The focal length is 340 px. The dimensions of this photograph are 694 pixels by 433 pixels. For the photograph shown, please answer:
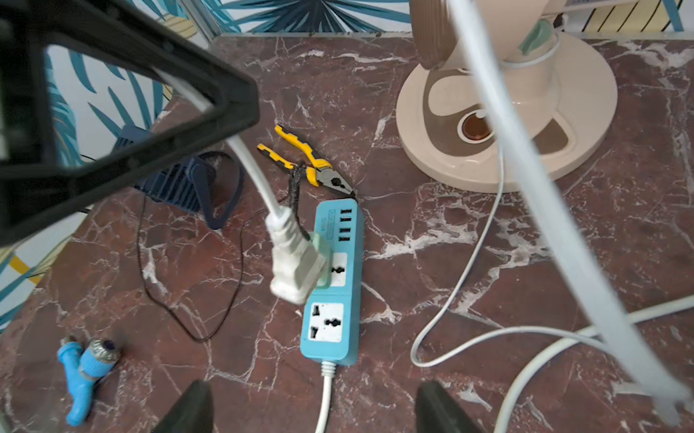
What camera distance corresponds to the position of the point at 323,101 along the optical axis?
0.512 m

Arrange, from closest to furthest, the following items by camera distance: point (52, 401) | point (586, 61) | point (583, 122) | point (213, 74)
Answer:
point (213, 74)
point (583, 122)
point (586, 61)
point (52, 401)

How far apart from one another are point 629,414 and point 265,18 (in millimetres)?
731

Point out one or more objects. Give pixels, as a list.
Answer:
- plug [296,268]

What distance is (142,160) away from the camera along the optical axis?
3.45 inches

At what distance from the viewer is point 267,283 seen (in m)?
0.403

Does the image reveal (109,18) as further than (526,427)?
No

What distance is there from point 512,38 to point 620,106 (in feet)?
0.781

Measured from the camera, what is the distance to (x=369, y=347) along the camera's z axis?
0.340 metres

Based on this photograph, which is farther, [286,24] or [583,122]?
[286,24]

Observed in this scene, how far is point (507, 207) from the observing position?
36.4 cm

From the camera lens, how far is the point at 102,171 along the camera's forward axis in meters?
0.079

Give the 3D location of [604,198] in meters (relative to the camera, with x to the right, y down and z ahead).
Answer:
(0.236, -0.016, 0.342)

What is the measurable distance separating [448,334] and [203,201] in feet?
1.041

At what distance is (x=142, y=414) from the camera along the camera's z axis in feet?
1.228

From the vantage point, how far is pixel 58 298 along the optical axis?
1.634 feet

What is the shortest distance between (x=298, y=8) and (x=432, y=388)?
2.132 feet

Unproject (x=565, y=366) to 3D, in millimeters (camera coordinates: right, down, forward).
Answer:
(171, 111, 294)
